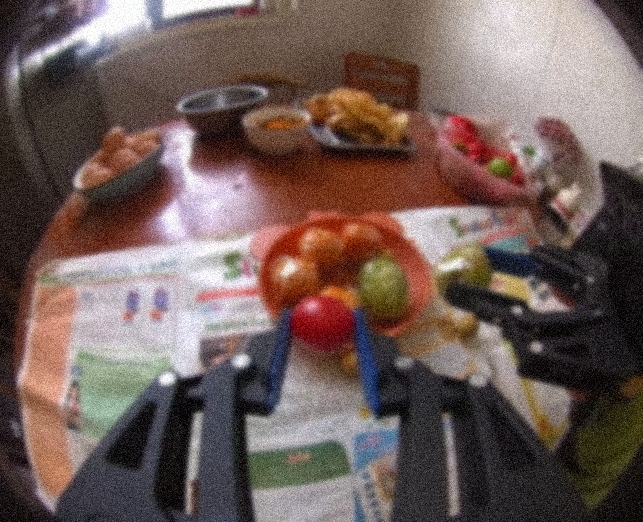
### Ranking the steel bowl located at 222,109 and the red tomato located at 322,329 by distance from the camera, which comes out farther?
steel bowl

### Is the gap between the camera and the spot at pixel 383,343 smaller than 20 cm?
Yep

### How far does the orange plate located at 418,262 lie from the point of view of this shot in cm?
23.4

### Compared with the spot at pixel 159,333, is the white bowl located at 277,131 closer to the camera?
Nope

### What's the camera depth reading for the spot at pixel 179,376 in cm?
6.6

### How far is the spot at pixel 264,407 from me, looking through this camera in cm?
6.6

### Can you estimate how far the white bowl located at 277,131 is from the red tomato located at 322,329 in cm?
31.3

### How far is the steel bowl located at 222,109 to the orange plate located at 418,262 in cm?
38.7

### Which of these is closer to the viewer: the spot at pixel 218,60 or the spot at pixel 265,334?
spot at pixel 265,334

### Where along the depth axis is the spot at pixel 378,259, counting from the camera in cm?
21.4

